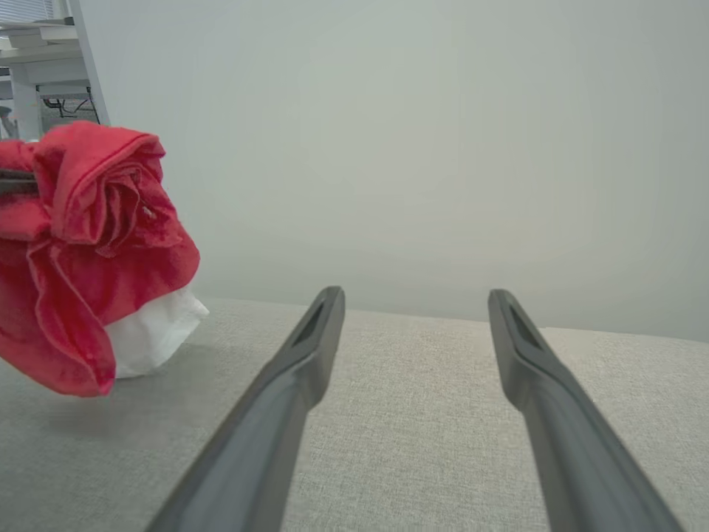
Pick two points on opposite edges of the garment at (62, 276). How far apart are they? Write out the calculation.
Physical span ≈ 17.2 cm
Edges: (41, 137), (81, 397)
Apparent span = √((81 - 41)² + (397 - 137)²) = 263 px
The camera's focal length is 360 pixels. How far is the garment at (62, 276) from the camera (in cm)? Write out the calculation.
Depth = focal length × physical span / apparent span = 360 × 17.2 / 263 = 23.5 cm
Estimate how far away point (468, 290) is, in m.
0.66
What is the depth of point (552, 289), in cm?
62.0
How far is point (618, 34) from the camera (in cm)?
46.3
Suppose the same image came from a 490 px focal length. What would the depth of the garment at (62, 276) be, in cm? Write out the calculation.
Depth = focal length × physical span / apparent span = 490 × 17.2 / 263 = 32.0 cm
